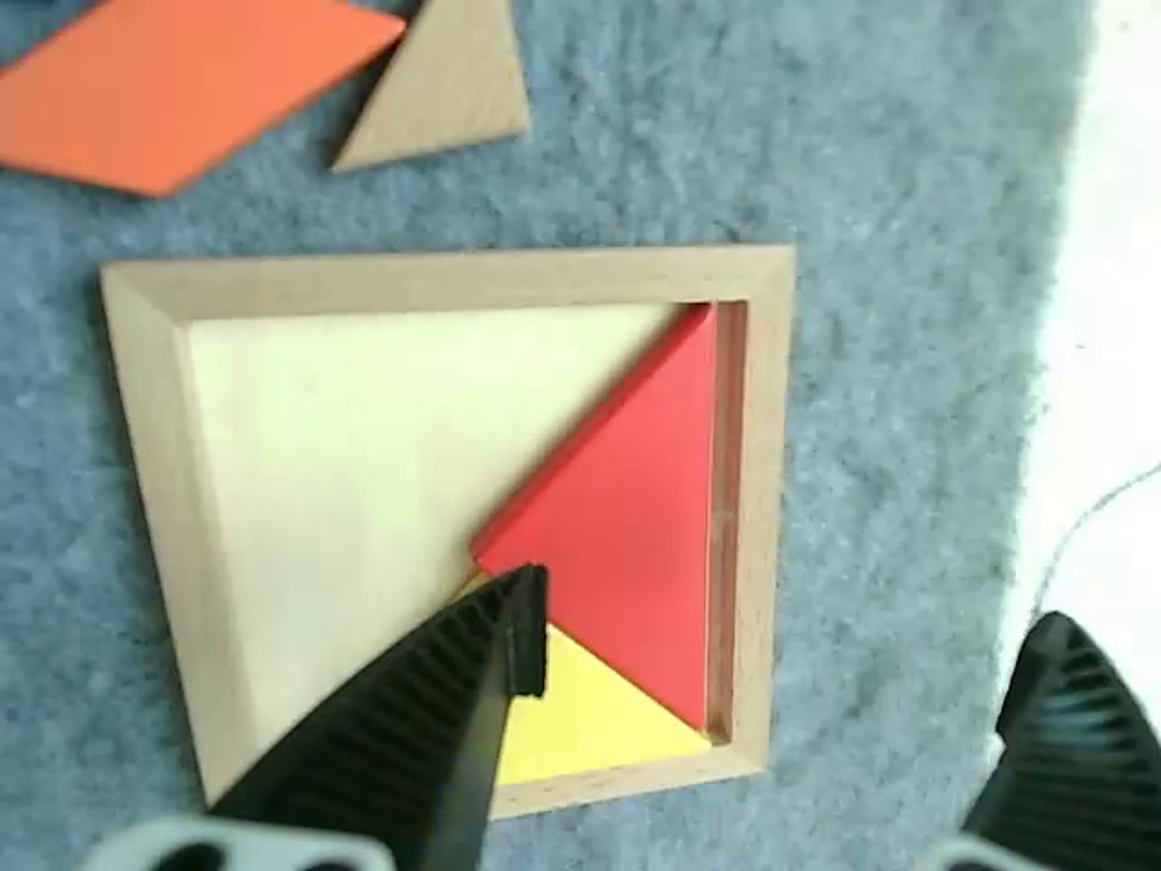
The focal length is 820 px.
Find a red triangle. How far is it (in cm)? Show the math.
Location: (624, 507)
Opposite edges: (498, 510), (709, 516)
Apparent size = √((709 - 498)² + (516 - 510)²) = 211 px
True size ≈ 4.3 cm
Distance from the camera = focal length · true size / apparent size = 820 · 4.3 / 211 = 16.7 cm
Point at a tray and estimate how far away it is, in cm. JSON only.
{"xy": [156, 490], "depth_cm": 14.2}
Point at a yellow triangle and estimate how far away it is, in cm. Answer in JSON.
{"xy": [590, 717], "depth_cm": 17.3}
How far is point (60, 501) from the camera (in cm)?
14.5
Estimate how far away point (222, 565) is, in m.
0.152
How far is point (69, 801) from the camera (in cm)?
15.8
